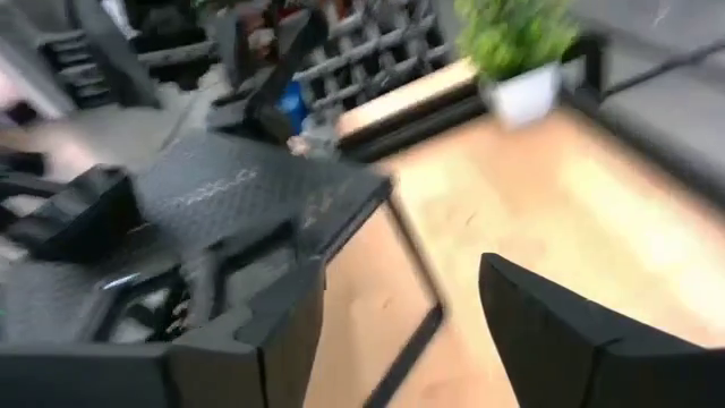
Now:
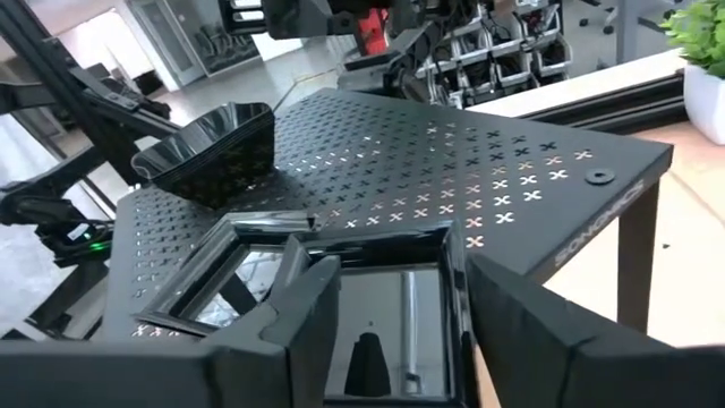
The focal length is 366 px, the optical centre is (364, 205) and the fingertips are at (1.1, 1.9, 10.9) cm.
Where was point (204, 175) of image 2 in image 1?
[82, 237]
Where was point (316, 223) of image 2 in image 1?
[180, 268]
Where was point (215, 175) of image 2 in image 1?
[93, 234]
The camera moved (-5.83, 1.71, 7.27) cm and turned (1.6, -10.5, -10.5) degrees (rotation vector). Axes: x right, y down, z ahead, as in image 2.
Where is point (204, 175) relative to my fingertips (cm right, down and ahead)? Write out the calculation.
Match in image 1: (82, 237)
Lens distortion: small, but the shift is too small to rely on once the turn is undone
Estimated depth ≈ 23.0 cm
Right of the camera = (x − centre x) × depth / focal length = (204 − 364) × 23.0 / 366 = -10.1 cm
Down from the camera = (y − centre y) × depth / focal length = (175 − 205) × 23.0 / 366 = -1.9 cm
Offset = (right, down, depth) − fingertips = (-10.1, -1.9, 23.0) − (1.1, 1.9, 10.9) = (-11.2, -3.8, 12.1) cm
Between the fingers? no
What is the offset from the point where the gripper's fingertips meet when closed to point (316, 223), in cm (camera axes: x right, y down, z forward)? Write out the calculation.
Match in image 1: (180, 268)
Lens distortion: small
Corrected for the turn = (180, 268) rotated by (-1.6, 10.5, 10.5) degrees = (248, 247)
Disparity in x = 248 − 316 = -68 px
Pixels from centre = 248 − 364 = -116 px
Depth = (focal length × move right − pixels from centre × move ahead) / disparity = (366 × (-5.83) − (-116) × 7.27) / (-68) = (-2133.78 − (-843.32)) / (-68) = -1290.46 / (-68) = 19.0 cm
Right of the camera = (x − centre x) × depth / focal length = (316 − 364) × 19.0 / 366 = -2.5 cm
Down from the camera = (y − centre y) × depth / focal length = (223 − 205) × 19.0 / 366 = 0.9 cm
Offset = (right, down, depth) − fingertips = (-2.5, 0.9, 19.0) − (1.1, 1.9, 10.9) = (-3.6, -1.0, 8.1) cm
Between the fingers? no
